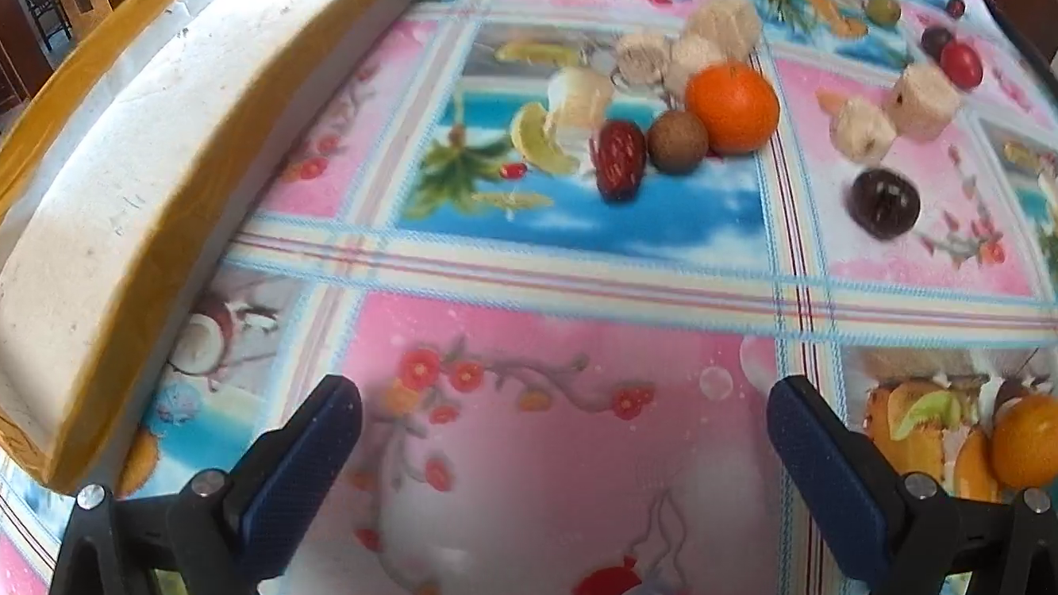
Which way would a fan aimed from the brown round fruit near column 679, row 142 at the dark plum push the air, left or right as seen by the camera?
Right.

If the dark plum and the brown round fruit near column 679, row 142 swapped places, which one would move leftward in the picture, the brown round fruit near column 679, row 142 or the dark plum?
The dark plum.

